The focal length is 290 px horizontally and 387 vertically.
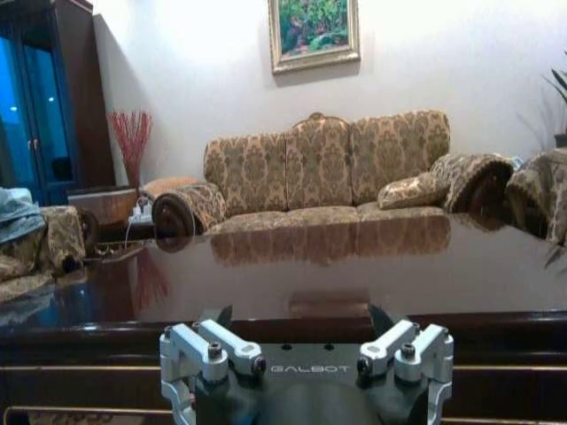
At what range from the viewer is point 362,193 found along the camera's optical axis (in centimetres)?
229.2

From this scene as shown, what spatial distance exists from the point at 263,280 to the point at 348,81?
2102mm

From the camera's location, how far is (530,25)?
2.306 metres

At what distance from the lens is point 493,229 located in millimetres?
1072

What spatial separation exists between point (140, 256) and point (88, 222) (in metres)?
0.684

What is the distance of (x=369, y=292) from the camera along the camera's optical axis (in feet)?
2.355

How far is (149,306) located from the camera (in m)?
0.787

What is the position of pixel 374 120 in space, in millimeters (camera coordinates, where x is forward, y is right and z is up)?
(2332, 719, 576)

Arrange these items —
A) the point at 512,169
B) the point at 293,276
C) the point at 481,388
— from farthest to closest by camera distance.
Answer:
the point at 512,169, the point at 293,276, the point at 481,388

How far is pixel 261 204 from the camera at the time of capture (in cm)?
244.0

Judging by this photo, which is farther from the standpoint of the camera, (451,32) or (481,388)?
(451,32)

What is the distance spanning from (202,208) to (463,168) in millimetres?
1738

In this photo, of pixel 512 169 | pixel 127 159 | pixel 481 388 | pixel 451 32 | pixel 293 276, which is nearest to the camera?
pixel 481 388

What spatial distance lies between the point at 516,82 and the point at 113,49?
370.8 cm

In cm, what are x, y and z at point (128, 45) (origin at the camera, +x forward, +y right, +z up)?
(286.6, -156.3, 127.2)

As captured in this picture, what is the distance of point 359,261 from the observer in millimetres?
936

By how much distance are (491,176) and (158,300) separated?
1.753m

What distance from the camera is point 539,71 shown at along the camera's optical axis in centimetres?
233.3

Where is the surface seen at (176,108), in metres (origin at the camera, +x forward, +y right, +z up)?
(2.864, -1.082, 0.799)

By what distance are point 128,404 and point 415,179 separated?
1826 millimetres

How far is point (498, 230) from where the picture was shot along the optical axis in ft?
3.453

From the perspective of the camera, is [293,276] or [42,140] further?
[42,140]

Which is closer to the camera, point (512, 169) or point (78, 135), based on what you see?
point (512, 169)
